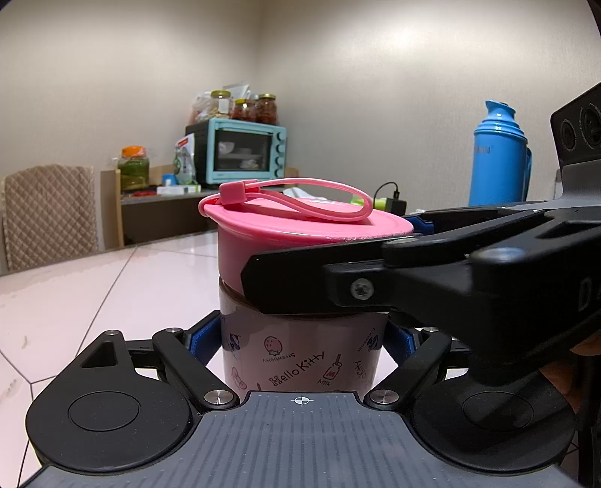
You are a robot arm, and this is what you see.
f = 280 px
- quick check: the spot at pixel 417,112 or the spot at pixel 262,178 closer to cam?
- the spot at pixel 417,112
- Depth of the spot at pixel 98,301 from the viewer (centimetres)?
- 27.5 centimeters
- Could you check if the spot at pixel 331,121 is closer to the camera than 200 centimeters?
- yes
